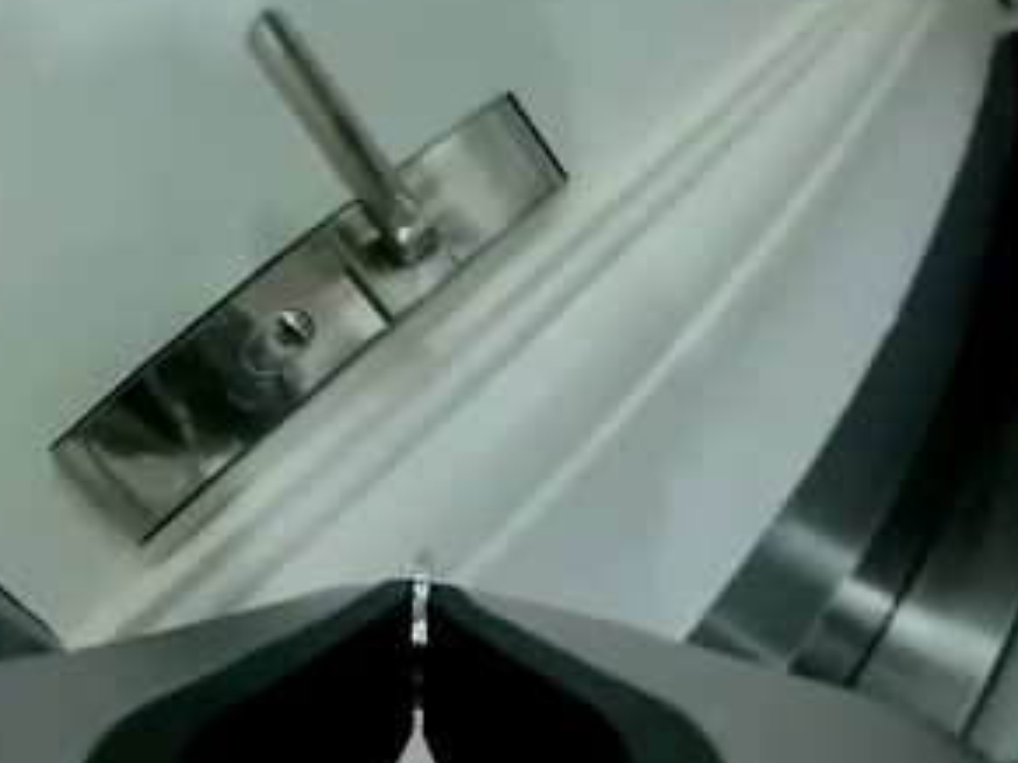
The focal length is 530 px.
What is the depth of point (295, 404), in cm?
26.3
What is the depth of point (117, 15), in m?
0.236
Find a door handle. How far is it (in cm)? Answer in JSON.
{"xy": [316, 99], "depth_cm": 21.0}
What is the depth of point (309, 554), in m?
0.241
